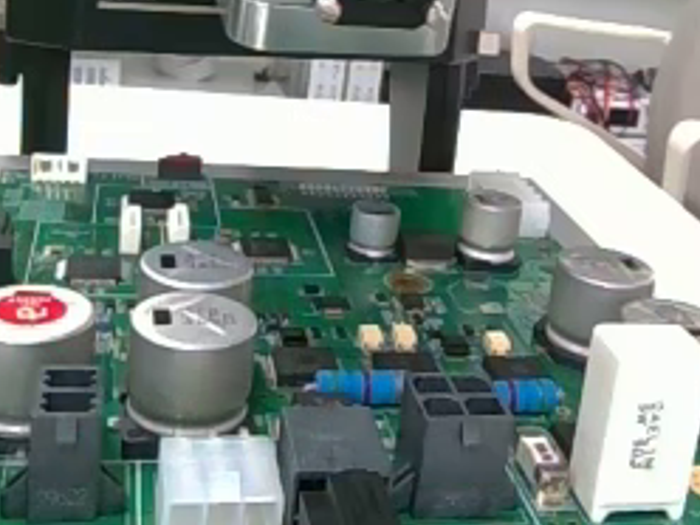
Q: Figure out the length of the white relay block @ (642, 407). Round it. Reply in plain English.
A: Best guess, 1 in.
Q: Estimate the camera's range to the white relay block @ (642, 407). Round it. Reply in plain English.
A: It's 6 in away.
